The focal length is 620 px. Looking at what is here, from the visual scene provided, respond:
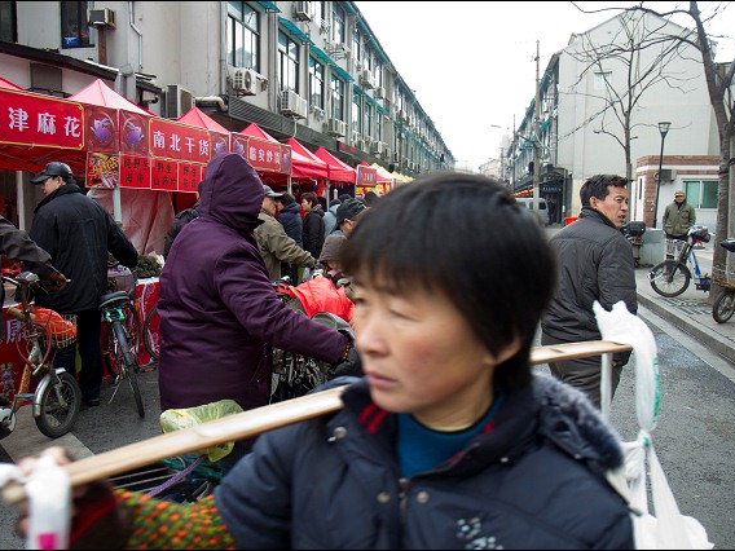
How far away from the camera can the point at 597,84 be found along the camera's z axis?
37.5m

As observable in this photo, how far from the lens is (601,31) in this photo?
35.7m

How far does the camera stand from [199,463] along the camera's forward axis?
2.47 metres

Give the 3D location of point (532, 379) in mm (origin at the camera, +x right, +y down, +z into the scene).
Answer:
(299, 189, 1140)

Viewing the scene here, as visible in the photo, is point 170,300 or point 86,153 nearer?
point 170,300

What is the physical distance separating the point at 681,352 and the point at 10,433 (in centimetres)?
683

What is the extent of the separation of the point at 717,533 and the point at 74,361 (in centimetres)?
474

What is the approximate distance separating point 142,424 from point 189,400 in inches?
102

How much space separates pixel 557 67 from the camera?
134 ft

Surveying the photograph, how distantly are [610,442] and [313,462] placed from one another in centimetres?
52

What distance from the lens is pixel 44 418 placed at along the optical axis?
4.38 metres

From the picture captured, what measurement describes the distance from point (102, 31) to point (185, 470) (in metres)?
11.5

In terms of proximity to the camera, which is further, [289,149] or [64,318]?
[289,149]

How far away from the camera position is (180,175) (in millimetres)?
8003

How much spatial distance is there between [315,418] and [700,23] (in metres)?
9.79

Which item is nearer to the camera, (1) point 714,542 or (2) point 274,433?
(2) point 274,433

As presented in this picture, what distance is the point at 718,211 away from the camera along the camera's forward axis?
31.2 ft

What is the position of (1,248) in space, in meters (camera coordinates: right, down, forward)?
(-2.23, -0.16, 3.74)

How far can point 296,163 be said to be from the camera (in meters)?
13.4

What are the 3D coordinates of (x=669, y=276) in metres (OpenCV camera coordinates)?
(5.24, 0.01, 10.97)

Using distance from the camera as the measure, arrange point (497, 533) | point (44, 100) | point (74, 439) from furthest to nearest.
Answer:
point (44, 100)
point (74, 439)
point (497, 533)

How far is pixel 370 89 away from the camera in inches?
1359

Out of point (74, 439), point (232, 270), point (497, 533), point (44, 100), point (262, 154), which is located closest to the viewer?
point (497, 533)
